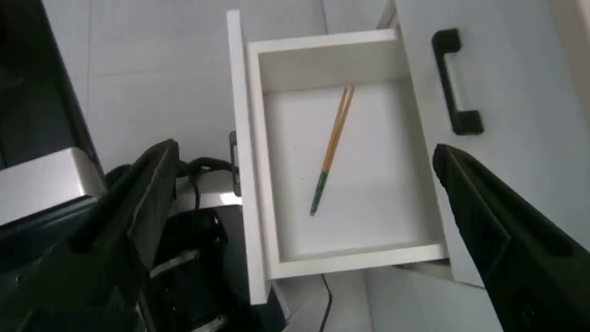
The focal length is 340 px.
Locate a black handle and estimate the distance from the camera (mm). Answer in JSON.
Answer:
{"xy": [466, 122], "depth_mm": 311}

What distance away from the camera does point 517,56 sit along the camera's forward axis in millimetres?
252

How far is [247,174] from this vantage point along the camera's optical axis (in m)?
0.410

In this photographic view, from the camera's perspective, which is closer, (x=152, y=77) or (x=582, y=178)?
(x=582, y=178)

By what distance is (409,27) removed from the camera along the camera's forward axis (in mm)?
427

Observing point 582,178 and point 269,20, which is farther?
point 269,20

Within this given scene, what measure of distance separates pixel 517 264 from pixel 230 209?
2.261 feet

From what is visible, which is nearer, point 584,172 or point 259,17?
point 584,172

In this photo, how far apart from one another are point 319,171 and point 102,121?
30.74 inches

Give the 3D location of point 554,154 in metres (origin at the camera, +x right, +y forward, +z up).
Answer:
(0.172, 0.230, 0.008)

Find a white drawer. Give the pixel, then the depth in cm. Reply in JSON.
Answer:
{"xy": [248, 172], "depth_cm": 41.0}

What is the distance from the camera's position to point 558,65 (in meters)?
0.215

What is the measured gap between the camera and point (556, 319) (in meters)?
0.071

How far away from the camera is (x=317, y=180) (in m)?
0.583

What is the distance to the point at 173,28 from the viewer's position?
3.501ft

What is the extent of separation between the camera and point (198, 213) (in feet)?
2.435

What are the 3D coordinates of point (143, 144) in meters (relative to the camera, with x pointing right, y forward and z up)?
(-0.456, 1.003, 0.066)

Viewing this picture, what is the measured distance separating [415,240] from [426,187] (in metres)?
0.090

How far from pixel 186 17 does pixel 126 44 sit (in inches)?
8.42
